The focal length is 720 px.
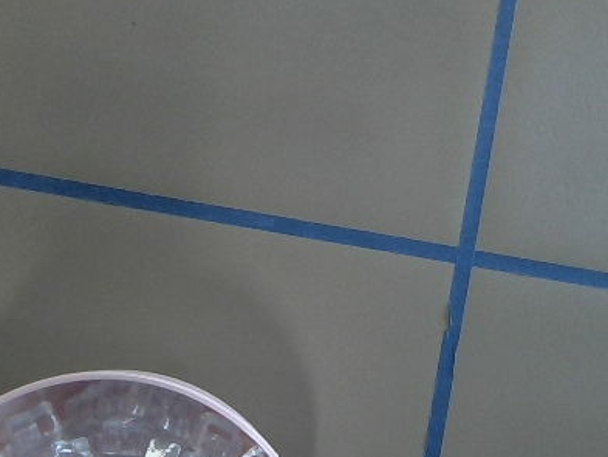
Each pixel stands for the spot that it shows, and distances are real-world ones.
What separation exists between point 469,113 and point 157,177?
7.56 inches

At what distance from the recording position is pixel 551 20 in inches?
17.06

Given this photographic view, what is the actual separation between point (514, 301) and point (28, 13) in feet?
1.11

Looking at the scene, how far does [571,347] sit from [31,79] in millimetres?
361

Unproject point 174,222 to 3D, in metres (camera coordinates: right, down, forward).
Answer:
(-0.077, -0.004, 0.424)

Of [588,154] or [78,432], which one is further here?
[588,154]

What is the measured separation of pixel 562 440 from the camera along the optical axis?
1.450 feet

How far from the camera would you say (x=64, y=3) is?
416 mm

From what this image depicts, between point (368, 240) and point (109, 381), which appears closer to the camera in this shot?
point (109, 381)

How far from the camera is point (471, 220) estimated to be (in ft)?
1.43

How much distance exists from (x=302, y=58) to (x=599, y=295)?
23.0 cm

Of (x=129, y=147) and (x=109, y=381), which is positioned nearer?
(x=109, y=381)

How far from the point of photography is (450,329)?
43.6cm

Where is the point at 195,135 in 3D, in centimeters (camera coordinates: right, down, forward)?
(-6.5, -5.5, 42.3)

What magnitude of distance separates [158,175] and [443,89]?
0.18 m

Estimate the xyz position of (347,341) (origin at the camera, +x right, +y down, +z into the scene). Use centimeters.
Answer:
(2.6, 6.7, 43.2)

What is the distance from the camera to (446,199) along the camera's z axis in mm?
433

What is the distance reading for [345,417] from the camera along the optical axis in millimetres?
433

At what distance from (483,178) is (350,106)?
0.09 metres

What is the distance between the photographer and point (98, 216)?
0.42m

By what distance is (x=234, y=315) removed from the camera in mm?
428
